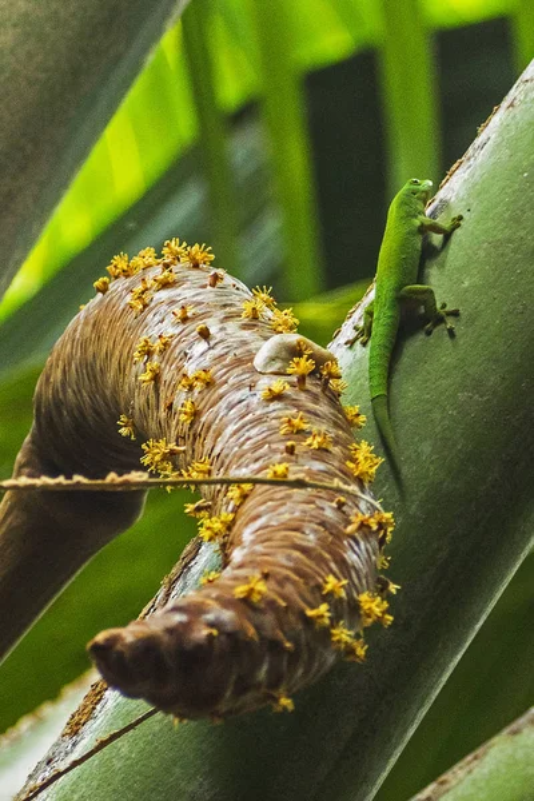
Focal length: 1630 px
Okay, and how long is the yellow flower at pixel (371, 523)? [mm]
21 millimeters

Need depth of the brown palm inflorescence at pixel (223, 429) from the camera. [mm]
783 millimeters

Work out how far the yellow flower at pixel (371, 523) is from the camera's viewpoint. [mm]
697 millimeters

